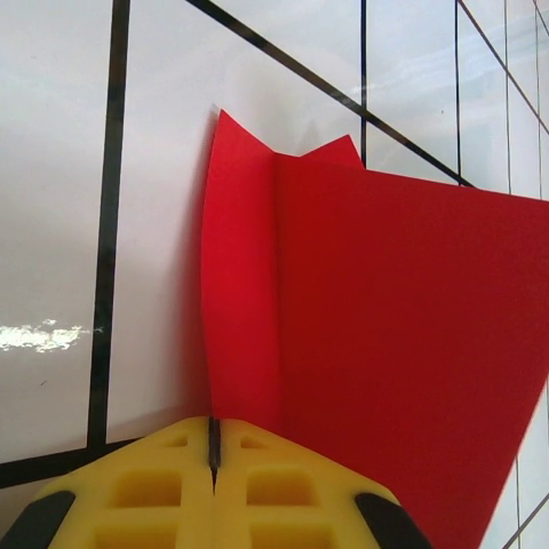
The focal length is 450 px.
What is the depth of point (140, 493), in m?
0.072
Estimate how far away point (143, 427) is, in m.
0.090
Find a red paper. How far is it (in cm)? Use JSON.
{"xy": [387, 313], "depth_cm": 9.7}
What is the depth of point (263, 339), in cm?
11.2
